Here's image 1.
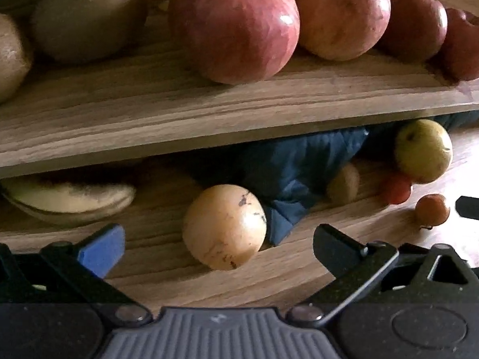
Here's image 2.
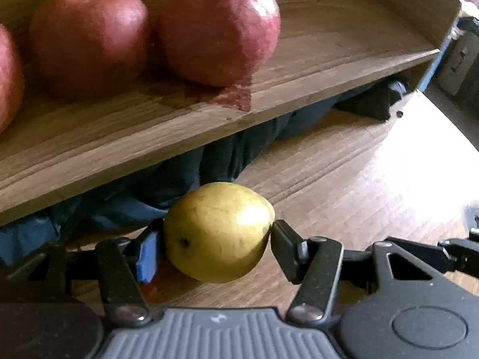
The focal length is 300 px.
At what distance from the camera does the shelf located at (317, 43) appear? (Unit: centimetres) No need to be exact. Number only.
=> 21
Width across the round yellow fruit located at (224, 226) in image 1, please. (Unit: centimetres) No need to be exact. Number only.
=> 5
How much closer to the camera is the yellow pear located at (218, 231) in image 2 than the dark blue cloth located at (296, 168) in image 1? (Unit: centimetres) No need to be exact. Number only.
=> 6
